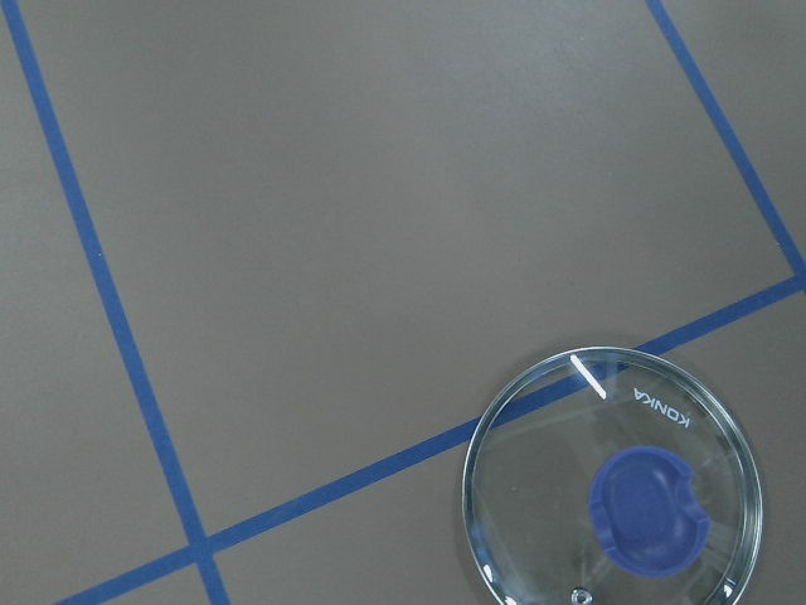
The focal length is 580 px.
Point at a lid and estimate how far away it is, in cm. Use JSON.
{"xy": [611, 488], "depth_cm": 29.8}
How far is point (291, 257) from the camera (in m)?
0.363
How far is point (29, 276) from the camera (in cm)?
35.6
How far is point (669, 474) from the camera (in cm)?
29.7
